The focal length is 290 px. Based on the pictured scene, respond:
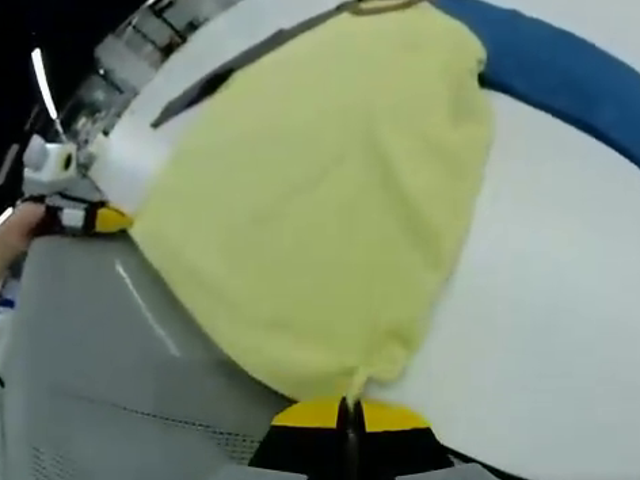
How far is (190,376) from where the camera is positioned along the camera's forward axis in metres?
0.179

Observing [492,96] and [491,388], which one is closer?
[491,388]

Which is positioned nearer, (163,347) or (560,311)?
(560,311)

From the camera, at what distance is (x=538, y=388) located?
0.078 metres

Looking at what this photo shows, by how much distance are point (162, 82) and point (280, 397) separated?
1230 millimetres

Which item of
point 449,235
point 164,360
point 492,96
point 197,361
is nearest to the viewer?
point 449,235

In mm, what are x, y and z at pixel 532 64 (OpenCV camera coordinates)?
(144, -133, 135)

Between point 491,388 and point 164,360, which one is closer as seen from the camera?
point 491,388

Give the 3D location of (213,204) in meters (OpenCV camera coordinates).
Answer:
(-0.092, -0.032, 0.237)

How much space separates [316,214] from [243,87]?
259 mm

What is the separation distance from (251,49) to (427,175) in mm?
437

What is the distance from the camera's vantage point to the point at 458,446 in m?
0.084

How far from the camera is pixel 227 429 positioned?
0.476 feet

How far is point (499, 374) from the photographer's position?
8.9 centimetres

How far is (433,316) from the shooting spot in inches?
4.49

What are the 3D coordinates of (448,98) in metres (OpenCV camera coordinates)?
(0.079, -0.094, 0.156)

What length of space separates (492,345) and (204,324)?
177 mm

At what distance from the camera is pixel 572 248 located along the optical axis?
0.299ft

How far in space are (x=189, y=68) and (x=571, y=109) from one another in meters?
0.885

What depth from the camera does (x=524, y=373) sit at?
0.276ft

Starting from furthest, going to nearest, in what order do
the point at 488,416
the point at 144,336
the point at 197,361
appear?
the point at 144,336 → the point at 197,361 → the point at 488,416

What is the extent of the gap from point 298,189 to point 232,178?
82mm

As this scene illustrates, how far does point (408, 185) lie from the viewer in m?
0.146
